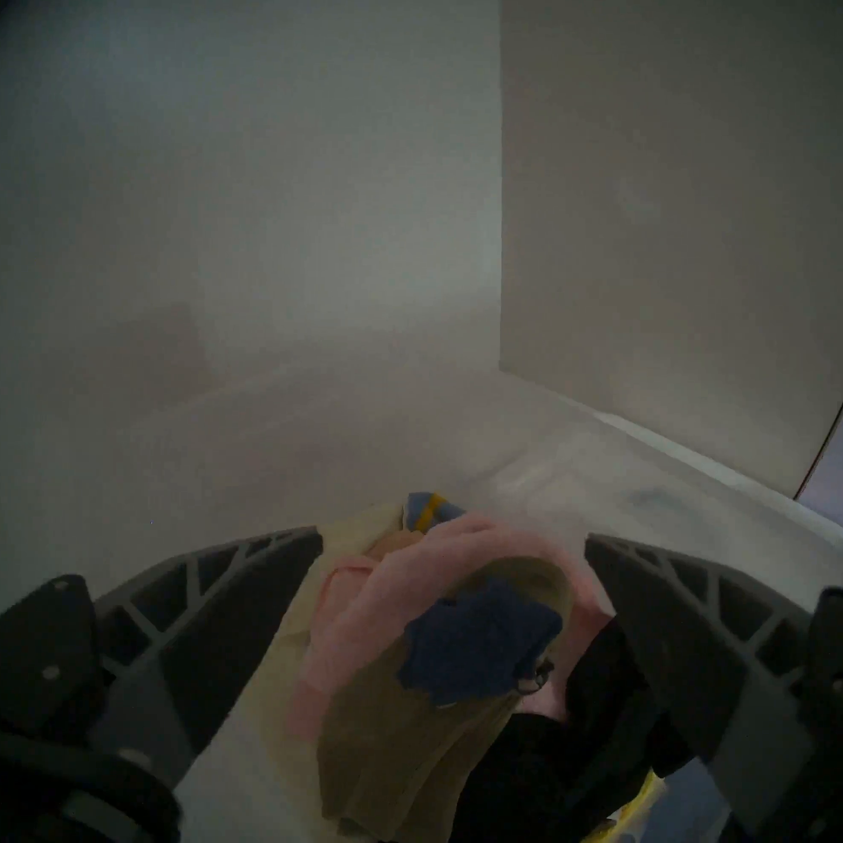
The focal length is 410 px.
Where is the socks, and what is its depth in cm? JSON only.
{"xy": [480, 653], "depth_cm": 21.5}
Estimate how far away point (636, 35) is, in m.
0.378
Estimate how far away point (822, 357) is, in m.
0.392
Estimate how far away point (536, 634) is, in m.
0.225
